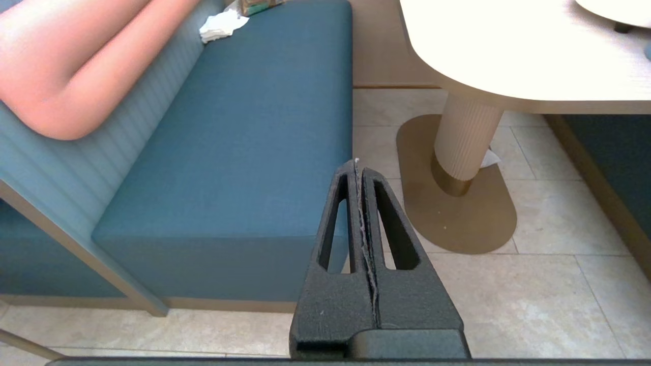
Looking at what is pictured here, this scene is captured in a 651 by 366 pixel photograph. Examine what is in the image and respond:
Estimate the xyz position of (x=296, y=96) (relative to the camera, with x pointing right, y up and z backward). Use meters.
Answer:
(-0.071, 0.249, -0.879)

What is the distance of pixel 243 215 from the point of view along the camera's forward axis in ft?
2.027

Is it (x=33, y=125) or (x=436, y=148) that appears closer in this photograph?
(x=33, y=125)

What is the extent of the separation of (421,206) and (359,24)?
86.9 cm

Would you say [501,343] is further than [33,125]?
Yes

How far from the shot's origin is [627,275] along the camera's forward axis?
40.35 inches

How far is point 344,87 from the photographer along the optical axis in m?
0.914

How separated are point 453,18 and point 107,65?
0.596 metres

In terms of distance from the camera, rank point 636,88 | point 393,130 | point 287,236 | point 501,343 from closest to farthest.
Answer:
point 636,88
point 287,236
point 501,343
point 393,130

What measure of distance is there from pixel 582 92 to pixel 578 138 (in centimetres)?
117.4

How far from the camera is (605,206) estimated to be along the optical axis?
3.839 feet

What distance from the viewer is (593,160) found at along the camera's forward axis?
1225mm

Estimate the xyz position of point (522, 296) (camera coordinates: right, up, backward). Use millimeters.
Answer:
(603, -320, -992)

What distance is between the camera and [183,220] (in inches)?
24.21

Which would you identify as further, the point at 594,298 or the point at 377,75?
the point at 377,75

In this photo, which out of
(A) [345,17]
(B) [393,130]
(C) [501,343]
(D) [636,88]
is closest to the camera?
(D) [636,88]

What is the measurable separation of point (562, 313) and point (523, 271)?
0.146 m

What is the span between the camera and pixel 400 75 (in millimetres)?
1681

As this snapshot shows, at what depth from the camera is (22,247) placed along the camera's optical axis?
0.607 m

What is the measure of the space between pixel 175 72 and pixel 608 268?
1.452 metres

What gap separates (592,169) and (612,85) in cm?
106.3

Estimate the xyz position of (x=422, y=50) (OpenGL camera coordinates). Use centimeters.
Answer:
(14.0, 19.7, -46.2)

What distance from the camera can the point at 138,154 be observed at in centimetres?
76.0
